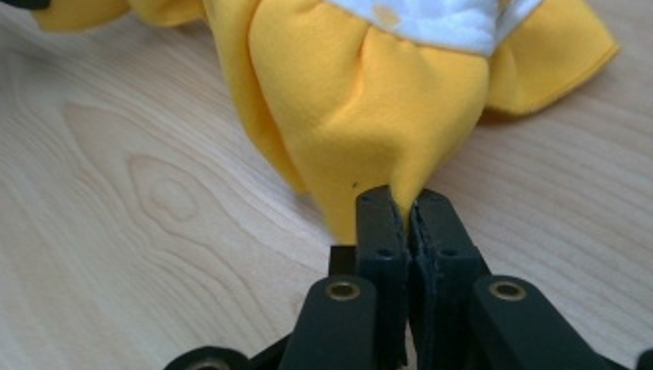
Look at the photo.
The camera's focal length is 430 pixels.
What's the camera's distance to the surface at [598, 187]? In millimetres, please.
128 millimetres

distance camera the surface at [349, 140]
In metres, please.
0.097 metres

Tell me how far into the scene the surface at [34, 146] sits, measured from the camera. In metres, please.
0.201 metres

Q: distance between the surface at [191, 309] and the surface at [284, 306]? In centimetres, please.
3.1 centimetres

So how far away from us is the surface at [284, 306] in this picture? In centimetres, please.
13.5 centimetres

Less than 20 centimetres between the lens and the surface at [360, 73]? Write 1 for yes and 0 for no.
1

